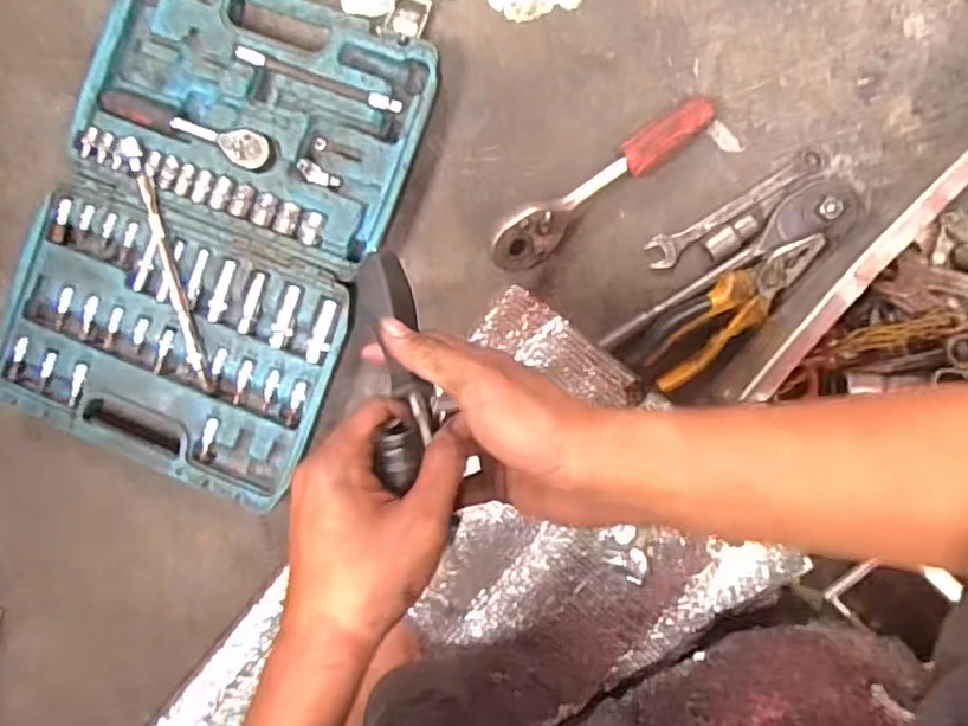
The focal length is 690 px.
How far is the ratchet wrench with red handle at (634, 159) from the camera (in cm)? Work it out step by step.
Edges: (495, 266), (705, 97)
Real size across the line of sight ≈ 20.5 cm
Size in the image = sqrt((705 - 495)^2 + (266 - 97)^2) = 270 px
Depth = focal length * real size / size in the image = 690 * 20.5 / 270 = 52.4 cm
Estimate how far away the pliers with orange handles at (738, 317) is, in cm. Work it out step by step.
Edges: (646, 383), (821, 233)
Real size across the line of sight ≈ 16.8 cm
Size in the image = sqrt((821 - 646)^2 + (383 - 233)^2) = 230 px
Depth = focal length * real size / size in the image = 690 * 16.8 / 230 = 50.4 cm
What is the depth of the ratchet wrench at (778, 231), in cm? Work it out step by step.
Edges: (598, 342), (854, 189)
Real size across the line of sight ≈ 22.2 cm
Size in the image = sqrt((854 - 598)^2 + (342 - 189)^2) = 298 px
Depth = focal length * real size / size in the image = 690 * 22.2 / 298 = 51.4 cm
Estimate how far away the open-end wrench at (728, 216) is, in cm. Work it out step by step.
Edges: (649, 268), (824, 165)
Real size across the line of sight ≈ 15.4 cm
Size in the image = sqrt((824 - 649)^2 + (268 - 165)^2) = 203 px
Depth = focal length * real size / size in the image = 690 * 15.4 / 203 = 52.3 cm
